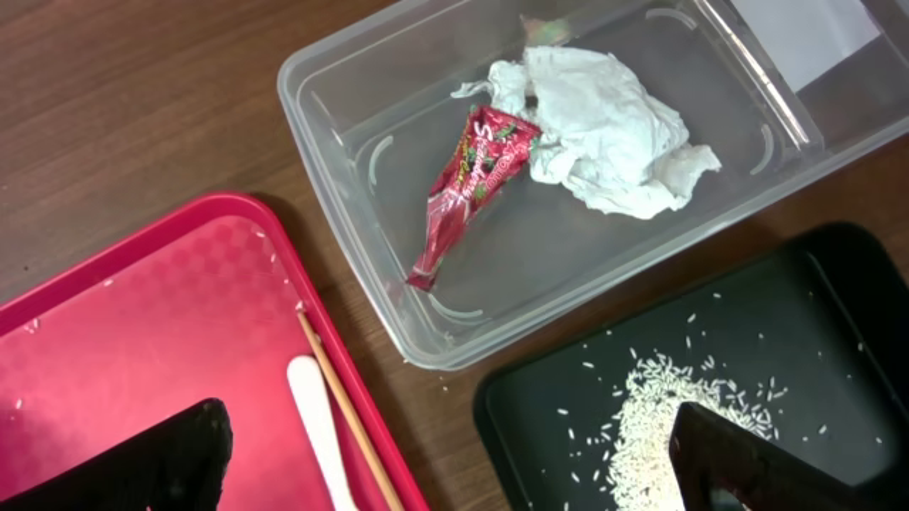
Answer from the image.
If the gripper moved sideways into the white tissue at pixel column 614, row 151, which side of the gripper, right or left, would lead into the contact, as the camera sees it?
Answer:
right
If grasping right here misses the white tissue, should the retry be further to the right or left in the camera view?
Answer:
right
